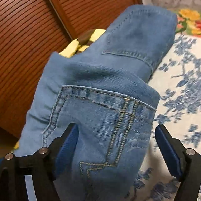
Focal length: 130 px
Prompt: Let me know how far beyond the pants at pixel (103,103) the point at (41,119) sits along the viewing direction.
Response: 33 mm

Prompt: Let me know how far beyond the point at (167,168) the point at (118,27) sits along the viewing direction.
Response: 134 mm

Prompt: Let me know how far beyond the point at (160,41) the point at (15,83) sits along the viewing direction.
Response: 414 mm

